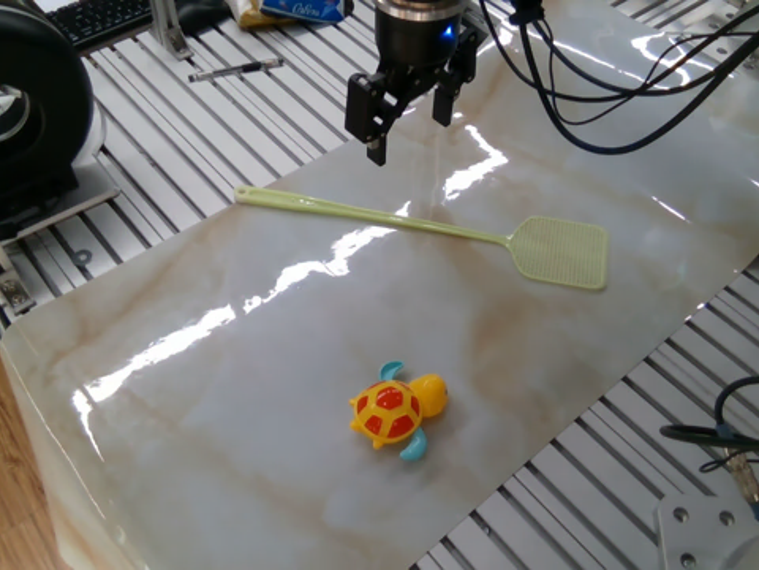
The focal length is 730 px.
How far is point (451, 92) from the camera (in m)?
0.723
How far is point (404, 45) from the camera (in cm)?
62.0
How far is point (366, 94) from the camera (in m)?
0.636
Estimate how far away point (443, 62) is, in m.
0.685
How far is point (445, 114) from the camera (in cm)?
75.1
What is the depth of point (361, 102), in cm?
64.7
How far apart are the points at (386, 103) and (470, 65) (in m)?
0.103
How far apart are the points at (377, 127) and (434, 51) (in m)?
0.091
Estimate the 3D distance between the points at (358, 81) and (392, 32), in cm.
5.1
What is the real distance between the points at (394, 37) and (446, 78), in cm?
9.2
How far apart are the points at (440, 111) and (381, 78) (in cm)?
12.0
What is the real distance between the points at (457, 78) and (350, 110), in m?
0.129
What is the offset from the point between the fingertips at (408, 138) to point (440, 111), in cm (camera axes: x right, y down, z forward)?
3.3, -2.9, 0.9
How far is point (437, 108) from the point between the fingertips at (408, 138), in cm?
4.5
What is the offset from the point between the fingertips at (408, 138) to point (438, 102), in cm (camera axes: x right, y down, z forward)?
3.1, -3.8, 0.3
